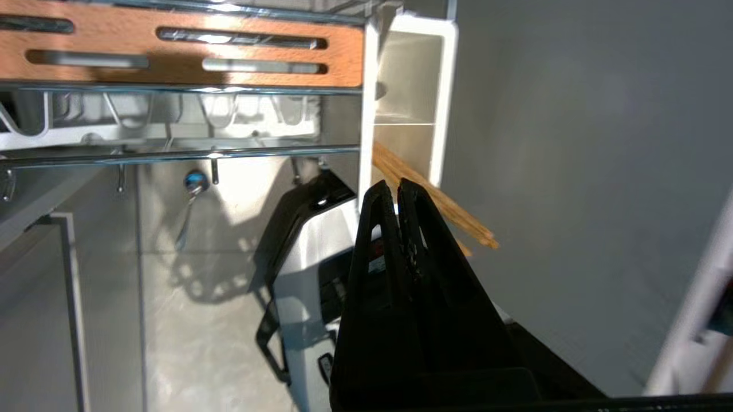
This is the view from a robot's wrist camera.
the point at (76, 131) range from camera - 0.255 meters
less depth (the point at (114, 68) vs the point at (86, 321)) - the point at (114, 68)
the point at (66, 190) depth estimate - 0.382 meters
